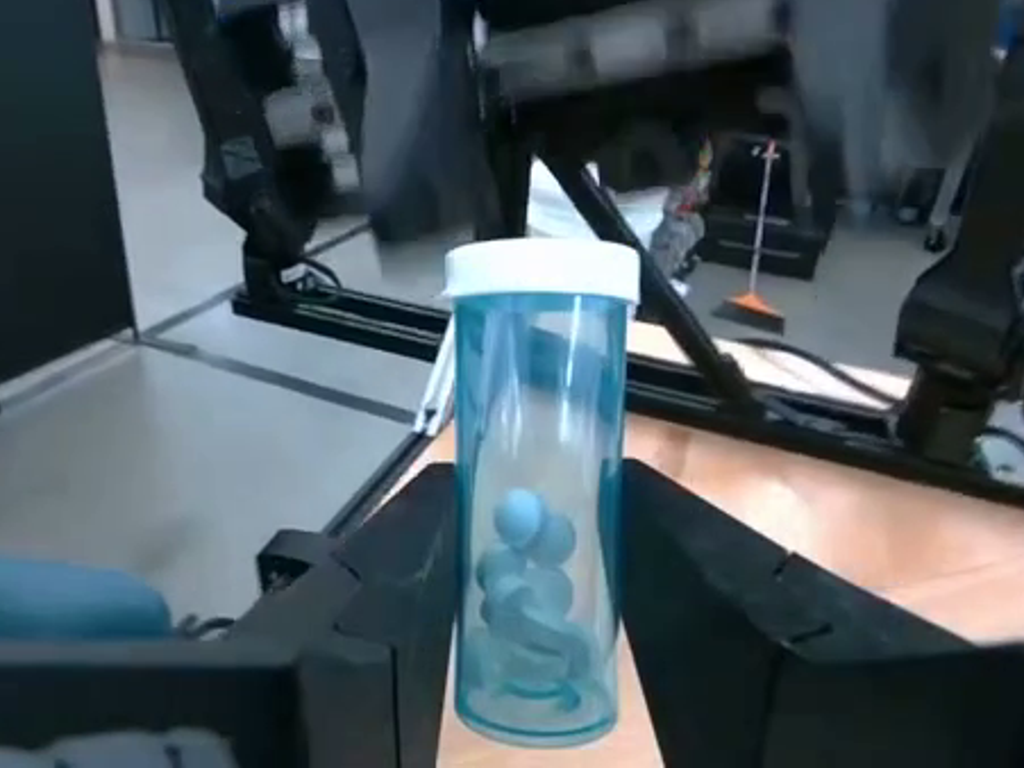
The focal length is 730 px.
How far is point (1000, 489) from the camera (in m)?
0.521
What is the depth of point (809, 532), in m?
0.488
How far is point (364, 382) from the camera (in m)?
2.290
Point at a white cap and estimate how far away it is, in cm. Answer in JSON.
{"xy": [496, 266], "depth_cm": 9.0}
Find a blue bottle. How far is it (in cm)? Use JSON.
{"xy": [548, 291], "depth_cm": 8.9}
